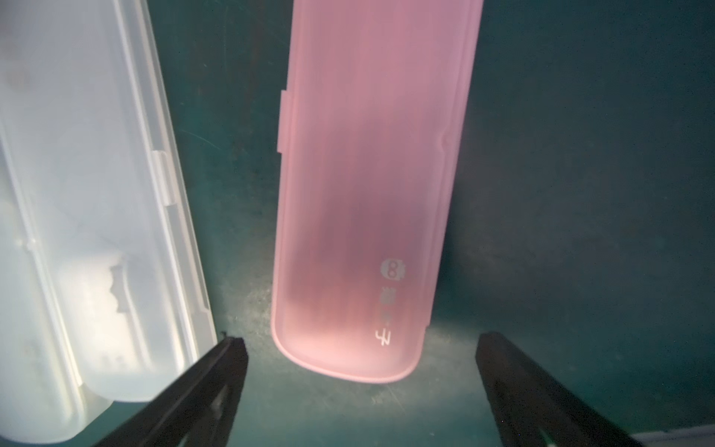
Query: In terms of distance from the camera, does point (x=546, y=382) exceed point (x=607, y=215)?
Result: no
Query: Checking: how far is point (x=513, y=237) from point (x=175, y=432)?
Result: Roughly 144 millimeters in a straight line.
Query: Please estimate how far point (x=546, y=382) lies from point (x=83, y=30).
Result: The distance is about 236 millimeters.
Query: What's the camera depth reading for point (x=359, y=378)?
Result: Its depth is about 131 millimeters.
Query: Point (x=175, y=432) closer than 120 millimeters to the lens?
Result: yes
